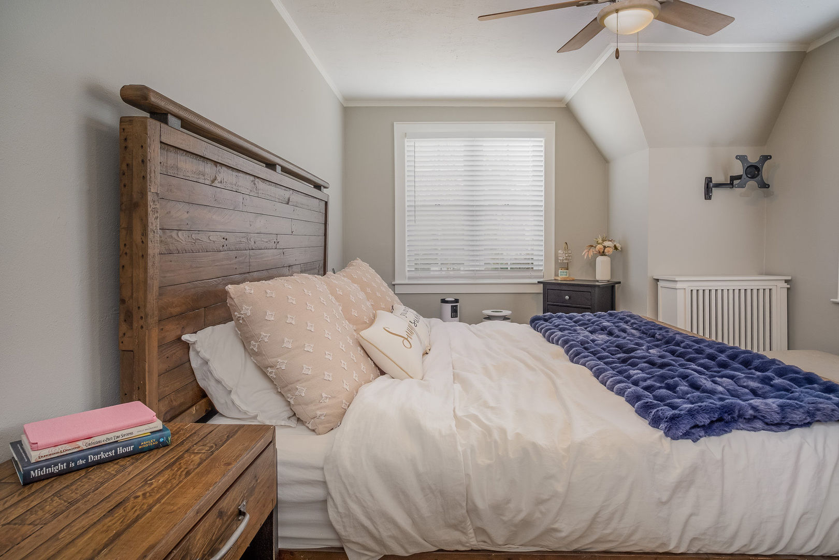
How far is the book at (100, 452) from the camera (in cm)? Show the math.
Opposite edges: (12, 459), (170, 443)
Actual span ≈ 32.4 cm
Span in the image = √((170 − 12)² + (459 − 443)²) = 159 px
Focal length ≈ 470 px
Depth = focal length × actual span ÷ span in the image = 470 × 32.4 ÷ 159 = 95.8 cm
